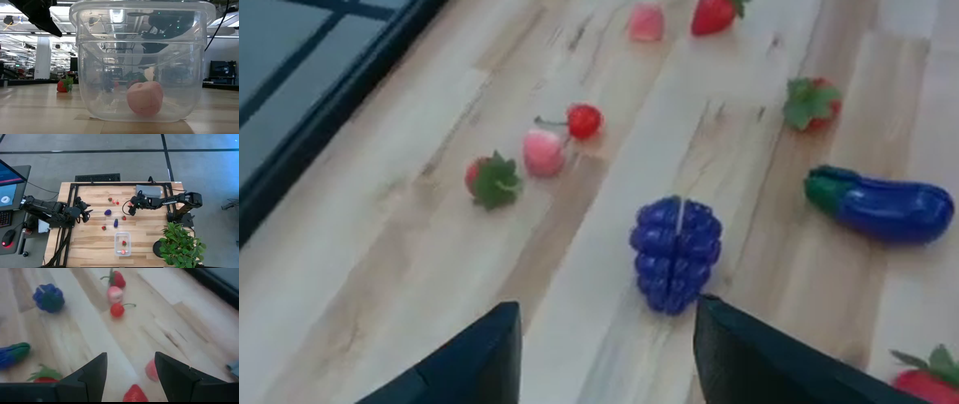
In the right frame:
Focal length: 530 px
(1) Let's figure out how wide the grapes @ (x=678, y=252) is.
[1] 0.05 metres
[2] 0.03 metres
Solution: 1
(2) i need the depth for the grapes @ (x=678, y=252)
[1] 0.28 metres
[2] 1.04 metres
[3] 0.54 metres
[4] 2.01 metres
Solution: 1
